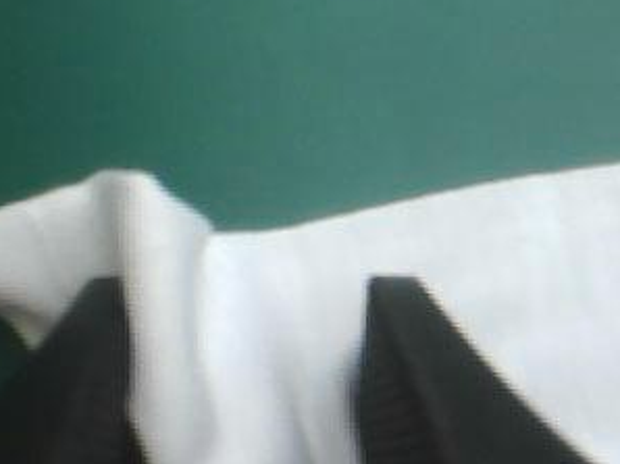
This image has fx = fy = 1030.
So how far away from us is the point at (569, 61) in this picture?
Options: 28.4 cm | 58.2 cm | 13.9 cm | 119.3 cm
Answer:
13.9 cm
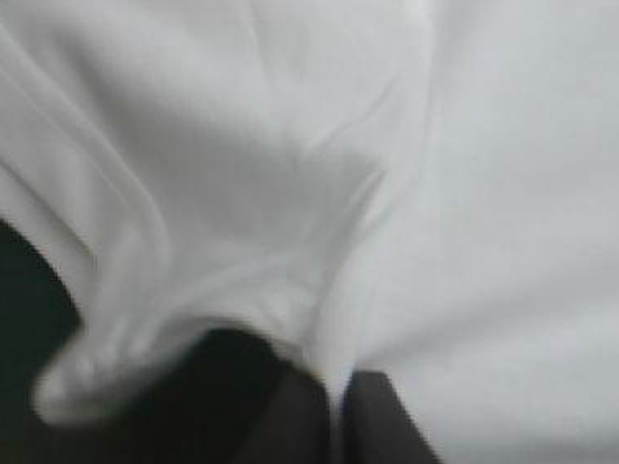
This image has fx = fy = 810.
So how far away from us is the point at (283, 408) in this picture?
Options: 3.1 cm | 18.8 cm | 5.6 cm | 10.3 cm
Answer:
10.3 cm
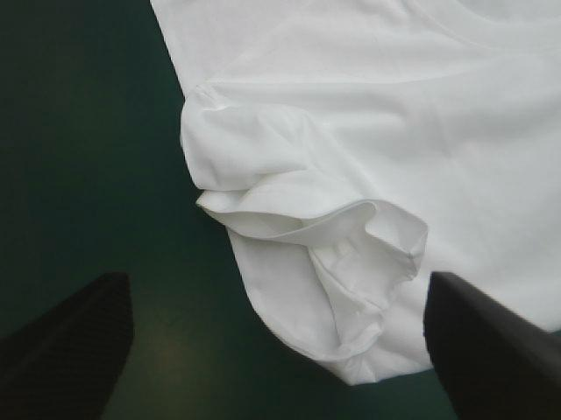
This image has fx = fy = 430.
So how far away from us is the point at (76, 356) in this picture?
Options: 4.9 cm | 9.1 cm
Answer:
9.1 cm
